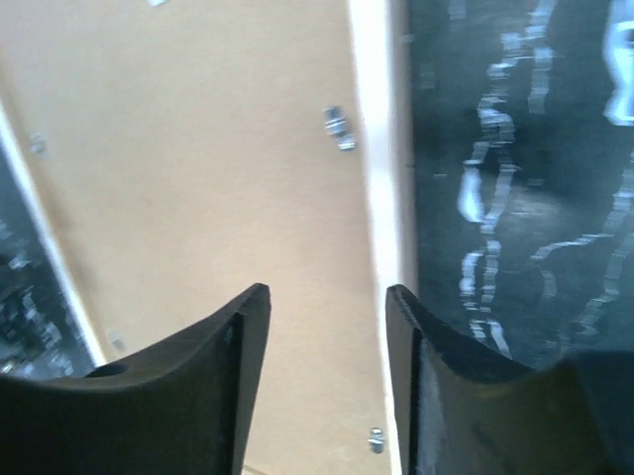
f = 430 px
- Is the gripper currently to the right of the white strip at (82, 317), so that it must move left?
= Yes.
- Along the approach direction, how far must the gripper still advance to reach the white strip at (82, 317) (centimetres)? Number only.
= 14.1
